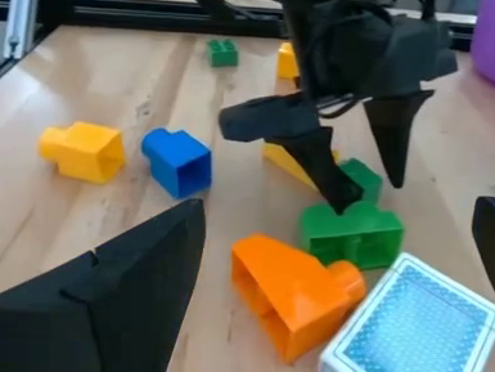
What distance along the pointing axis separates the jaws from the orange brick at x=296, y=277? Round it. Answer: 3 in
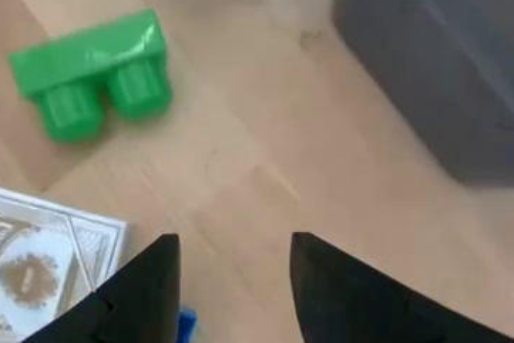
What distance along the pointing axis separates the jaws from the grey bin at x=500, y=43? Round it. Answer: 2 in
